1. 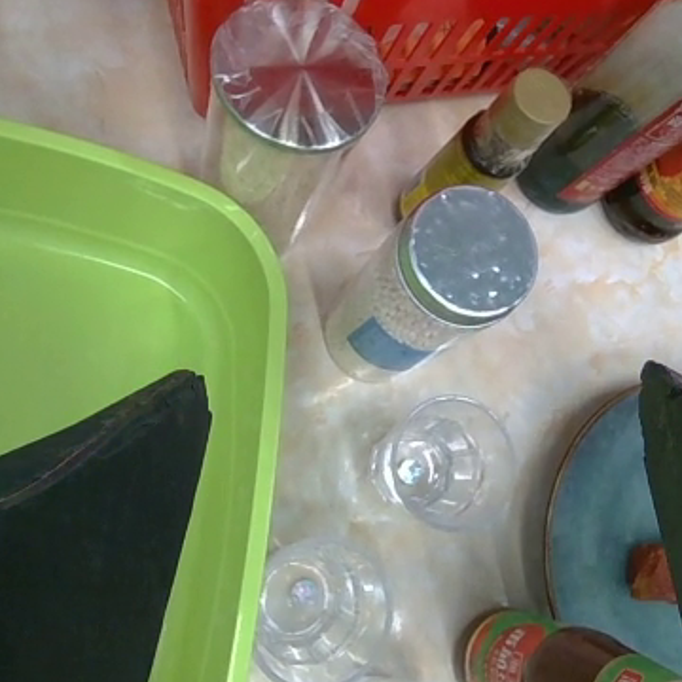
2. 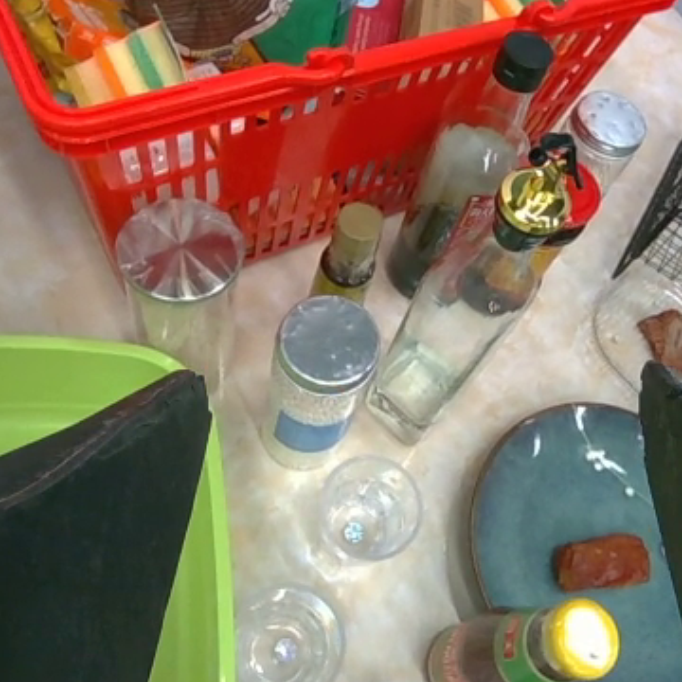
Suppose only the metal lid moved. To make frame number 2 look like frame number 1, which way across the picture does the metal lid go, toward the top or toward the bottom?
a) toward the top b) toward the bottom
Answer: a
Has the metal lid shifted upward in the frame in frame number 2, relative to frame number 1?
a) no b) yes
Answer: a
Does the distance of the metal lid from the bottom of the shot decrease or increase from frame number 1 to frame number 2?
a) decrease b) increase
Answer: a
